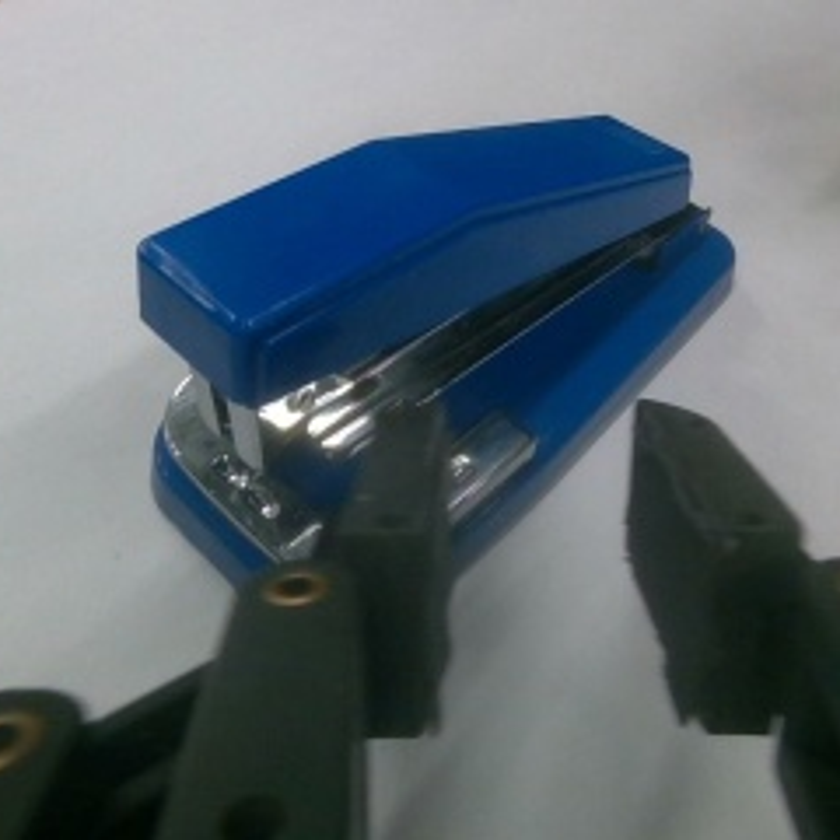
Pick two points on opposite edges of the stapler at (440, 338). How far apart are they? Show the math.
Physical span ≈ 6.8 cm
Edges: (419, 139), (464, 560)
Span in the image = √((464 - 419)² + (560 - 139)²) = 423 px
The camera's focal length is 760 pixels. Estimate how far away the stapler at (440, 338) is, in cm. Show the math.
Distance = focal length × physical span / span in the image = 760 × 6.8 / 423 = 12.2 cm
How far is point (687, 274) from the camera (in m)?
0.17
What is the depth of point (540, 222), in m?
0.12
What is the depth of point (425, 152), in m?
0.11
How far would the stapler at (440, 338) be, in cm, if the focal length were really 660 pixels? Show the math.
Distance = focal length × physical span / span in the image = 660 × 6.8 / 423 = 10.6 cm
